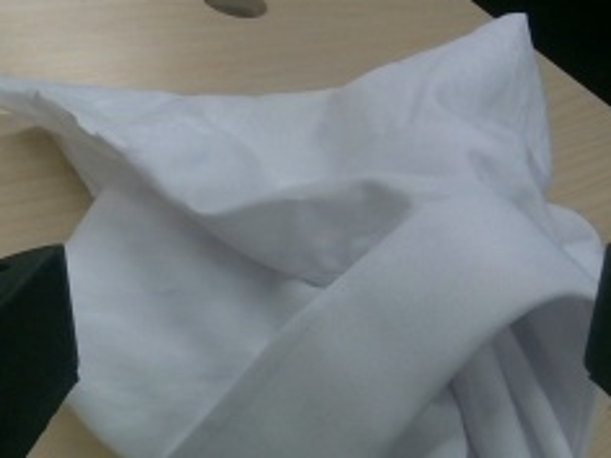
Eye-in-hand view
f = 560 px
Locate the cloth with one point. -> (335, 293)
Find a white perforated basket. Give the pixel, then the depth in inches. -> I don't see any white perforated basket in this image.
